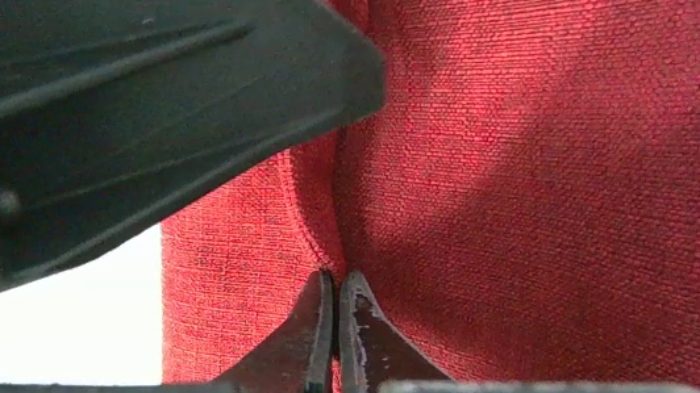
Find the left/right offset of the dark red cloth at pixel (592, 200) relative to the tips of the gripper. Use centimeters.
4.8 right
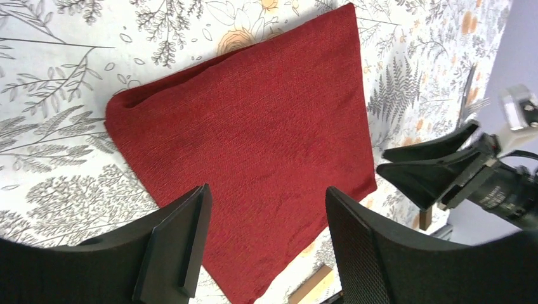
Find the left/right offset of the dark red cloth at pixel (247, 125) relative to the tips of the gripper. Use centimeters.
1.7 left
